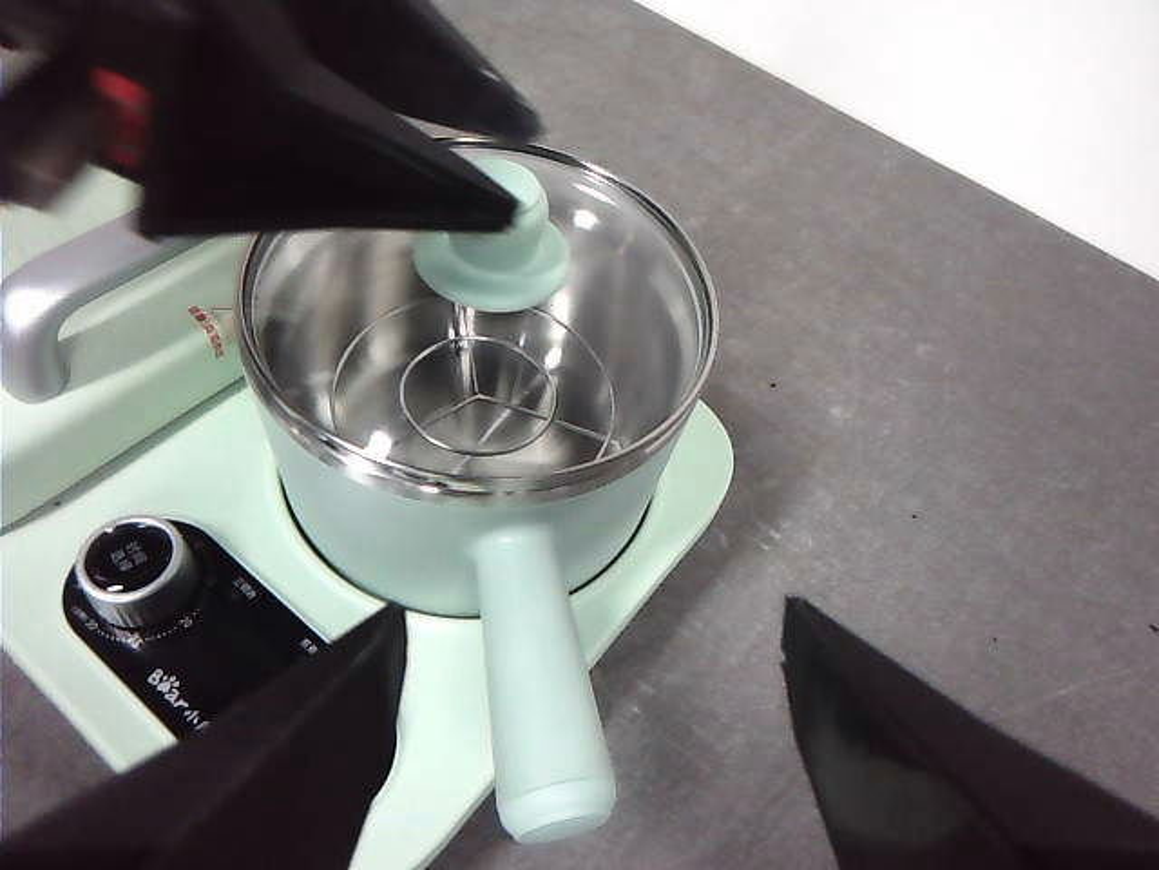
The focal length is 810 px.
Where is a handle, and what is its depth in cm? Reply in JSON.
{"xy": [553, 765], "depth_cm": 21.0}
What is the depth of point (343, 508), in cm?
25.6
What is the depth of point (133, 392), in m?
0.30
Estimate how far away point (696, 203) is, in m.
0.56
